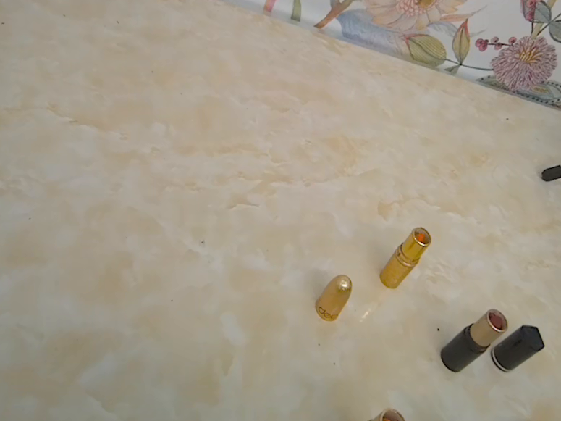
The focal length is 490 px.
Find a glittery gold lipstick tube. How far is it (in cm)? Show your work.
Position in the image: (406, 258)
Endpoints: (385, 286), (425, 229)
Size in the image = sqrt((425 - 385)^2 + (286 - 229)^2) = 70 px
Real size: about 5.7 cm
Distance = focal length * real size / size in the image = 490 * 5.7 / 70 = 39.9 cm
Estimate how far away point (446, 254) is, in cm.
45.1
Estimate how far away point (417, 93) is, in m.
0.607
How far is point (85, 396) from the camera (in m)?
0.285
